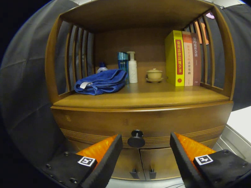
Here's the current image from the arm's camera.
the closed drawer located at 144,123 vs the white pump bottle located at 132,66, which is further away
the white pump bottle
What's the depth to the small lidded cup located at 155,74 (cm)? No need to be exact.
about 46 cm
Is it the case that the folded blue towel located at 101,83 is closer to the camera than the spot at 71,117?
no
From the camera's viewpoint, is the spot at 179,57 closer in than the spot at 122,109?
no
